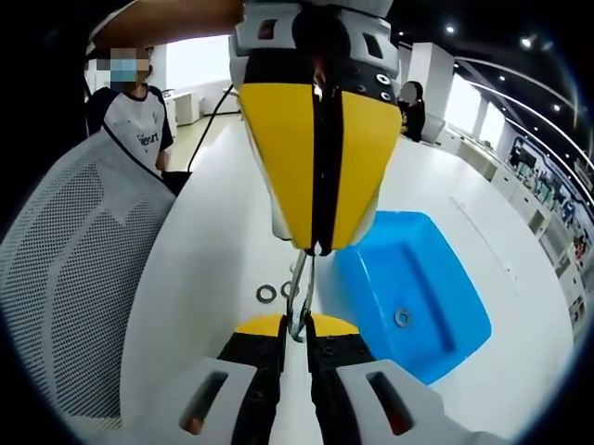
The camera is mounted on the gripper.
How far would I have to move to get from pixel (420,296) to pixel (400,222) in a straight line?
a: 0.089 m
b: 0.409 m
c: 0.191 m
a: 0.089 m
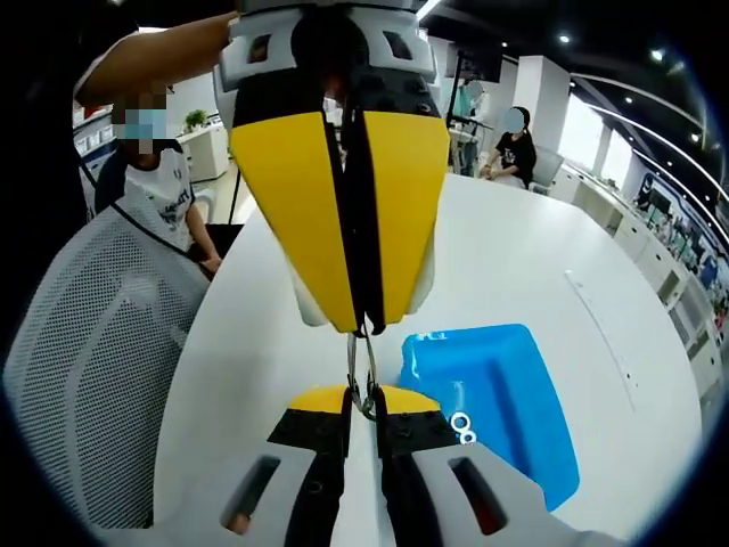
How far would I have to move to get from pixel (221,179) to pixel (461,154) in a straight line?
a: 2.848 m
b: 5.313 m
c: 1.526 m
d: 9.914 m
a: 2.848 m
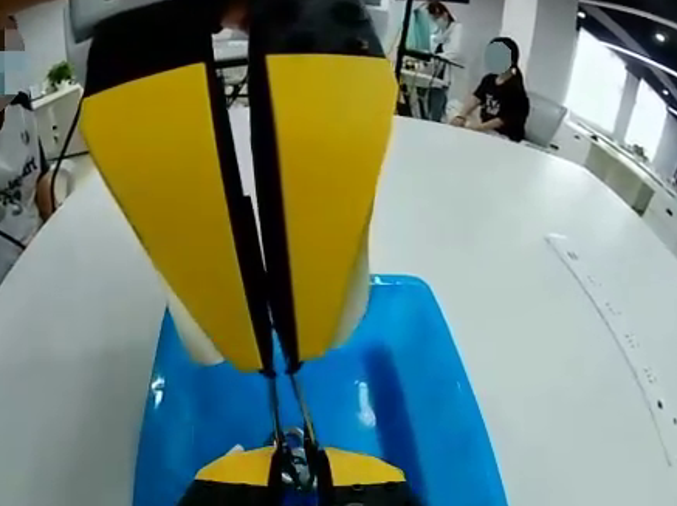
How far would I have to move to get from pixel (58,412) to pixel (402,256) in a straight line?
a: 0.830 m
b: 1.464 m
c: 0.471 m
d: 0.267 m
d: 0.267 m
